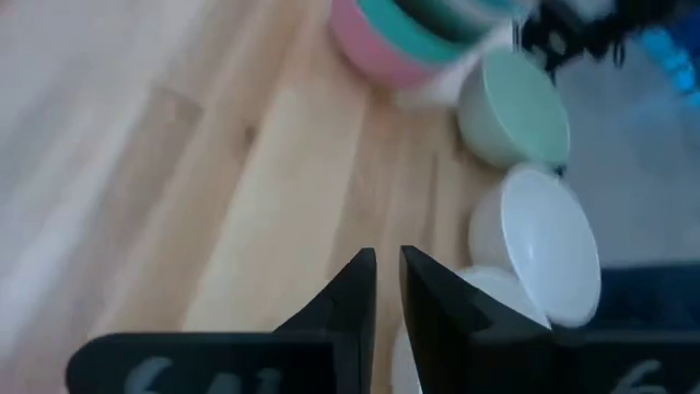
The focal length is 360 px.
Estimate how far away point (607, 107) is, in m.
2.465
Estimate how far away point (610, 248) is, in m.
1.916
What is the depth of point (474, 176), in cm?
41.8
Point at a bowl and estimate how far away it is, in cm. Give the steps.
Pixel: (531, 233)
Opposite edges: (485, 196), (600, 284)
Size in pixels = √((600 - 485)² + (284 - 196)²) = 145 px
Real size ≈ 14.6 cm
Distance from the camera = focal length · real size / size in pixels = 360 · 14.6 / 145 = 36.2 cm
